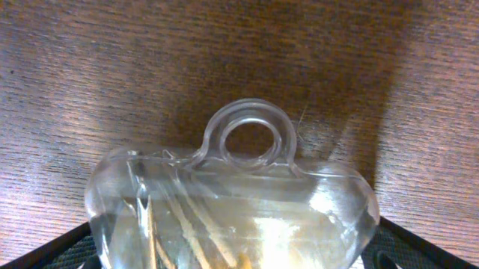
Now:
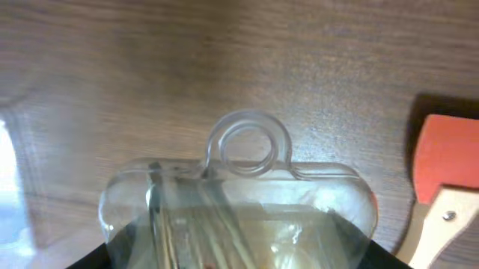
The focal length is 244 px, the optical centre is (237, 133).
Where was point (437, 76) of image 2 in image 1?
out of view
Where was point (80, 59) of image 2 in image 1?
out of view
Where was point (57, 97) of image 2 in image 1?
out of view
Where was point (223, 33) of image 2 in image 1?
out of view
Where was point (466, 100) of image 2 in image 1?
out of view
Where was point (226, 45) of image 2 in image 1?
out of view
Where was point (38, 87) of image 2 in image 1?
out of view
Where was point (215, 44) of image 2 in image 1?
out of view
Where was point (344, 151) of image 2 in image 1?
[445, 180]
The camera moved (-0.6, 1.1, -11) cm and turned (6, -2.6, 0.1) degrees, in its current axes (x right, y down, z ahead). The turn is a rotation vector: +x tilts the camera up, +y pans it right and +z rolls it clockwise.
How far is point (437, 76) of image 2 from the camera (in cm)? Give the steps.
Match in image 1: out of view, so can't triangulate
Depth by eye ≈ 16.6 cm
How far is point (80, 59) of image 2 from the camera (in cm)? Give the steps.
Match in image 1: out of view, so can't triangulate
Depth by eye ≈ 17.4 cm
